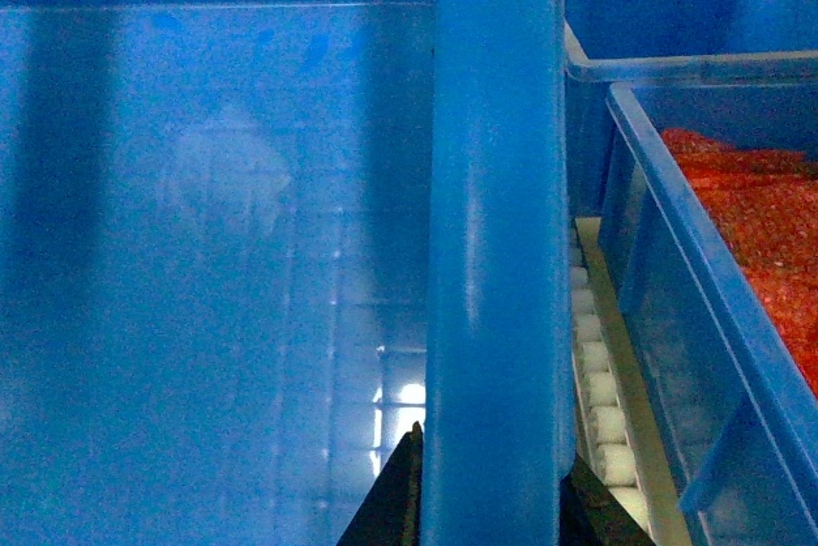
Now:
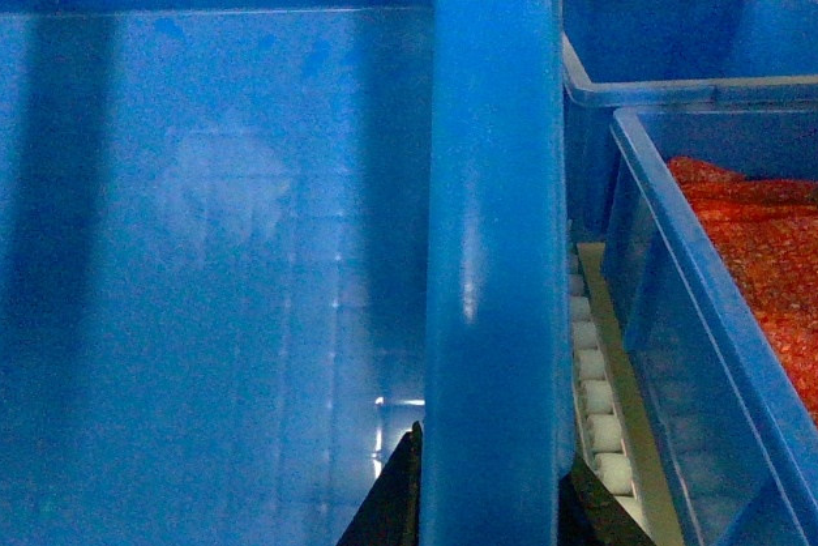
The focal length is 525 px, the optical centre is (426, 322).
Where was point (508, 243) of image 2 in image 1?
moved
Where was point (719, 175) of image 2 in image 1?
[709, 146]
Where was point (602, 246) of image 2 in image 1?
[598, 219]
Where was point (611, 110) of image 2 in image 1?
[607, 84]
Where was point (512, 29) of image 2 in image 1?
moved
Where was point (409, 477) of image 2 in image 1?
on the gripper
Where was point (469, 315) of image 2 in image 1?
moved
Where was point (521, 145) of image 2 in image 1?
moved
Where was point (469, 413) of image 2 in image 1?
moved
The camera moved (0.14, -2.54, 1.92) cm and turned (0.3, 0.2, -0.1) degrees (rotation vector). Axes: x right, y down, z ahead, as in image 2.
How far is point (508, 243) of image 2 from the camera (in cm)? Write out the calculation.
In image 1: it moved, so can't triangulate
Estimated depth: about 7.0 cm
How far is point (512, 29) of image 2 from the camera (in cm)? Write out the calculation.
In image 1: it moved, so can't triangulate
Estimated depth: about 7.4 cm
